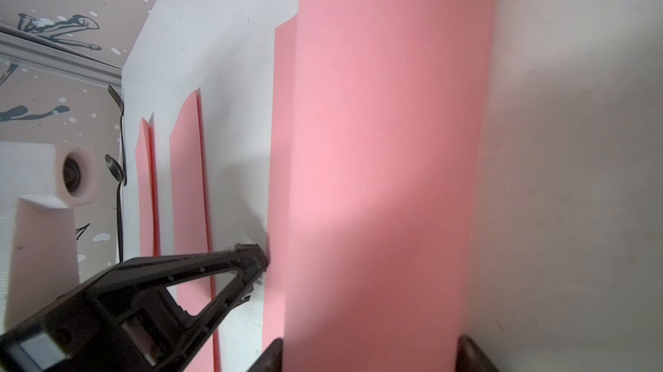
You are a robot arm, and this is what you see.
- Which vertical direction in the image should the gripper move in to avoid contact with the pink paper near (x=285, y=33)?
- Down.
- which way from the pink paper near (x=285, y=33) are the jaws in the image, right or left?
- Right.
